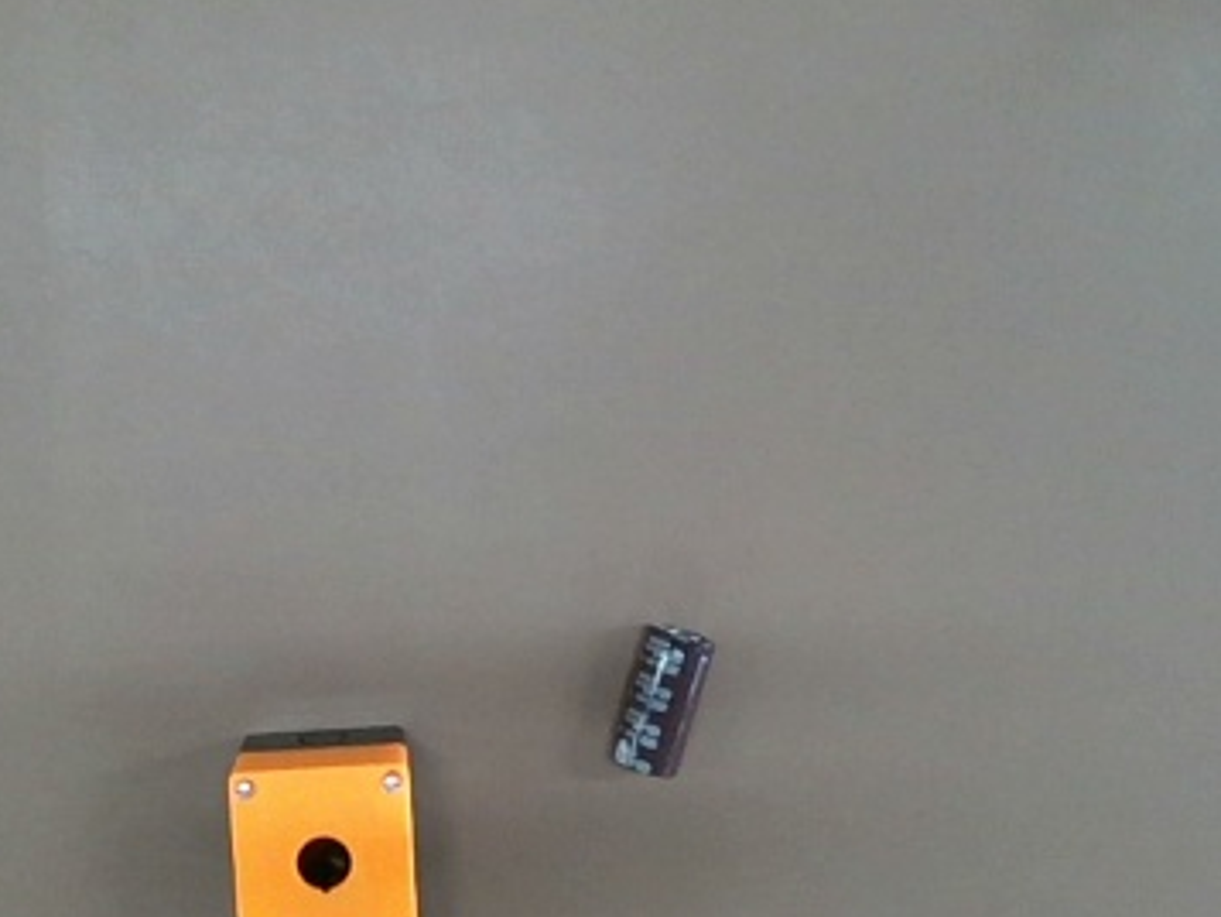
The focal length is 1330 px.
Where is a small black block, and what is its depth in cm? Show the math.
Position in the image: (661, 692)
Edges: (637, 774), (681, 631)
Span in pixels = √((681 − 637)² + (774 − 631)²) = 150 px
True span ≈ 6.4 cm
Distance = focal length × true span ÷ span in pixels = 1330 × 6.4 ÷ 150 = 56.7 cm
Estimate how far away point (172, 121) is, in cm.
55.5
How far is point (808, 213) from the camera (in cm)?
56.8
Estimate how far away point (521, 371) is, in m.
0.571
